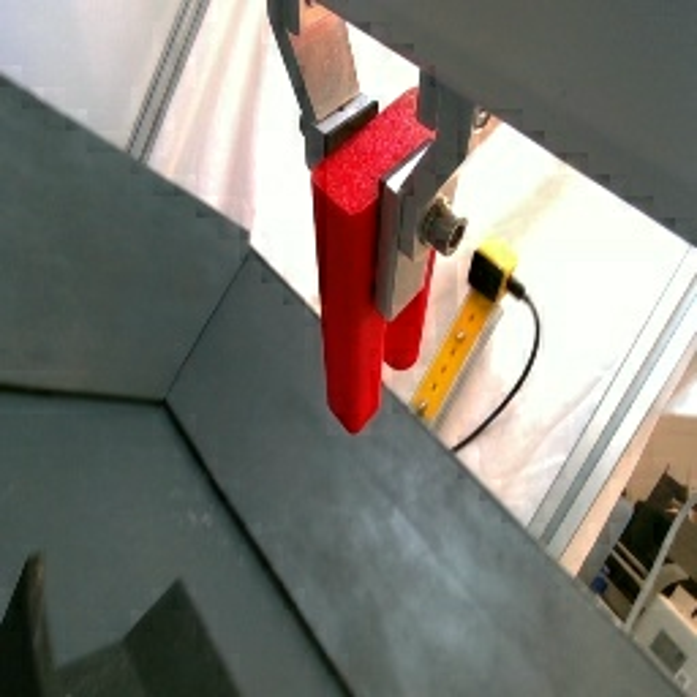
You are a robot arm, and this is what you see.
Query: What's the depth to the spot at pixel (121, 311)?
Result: About 17.6 in from the camera.
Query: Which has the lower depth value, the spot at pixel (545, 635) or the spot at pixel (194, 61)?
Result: The spot at pixel (545, 635) is nearer the lens.
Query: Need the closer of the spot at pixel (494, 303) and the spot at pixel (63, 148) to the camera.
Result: The spot at pixel (63, 148), it seems.
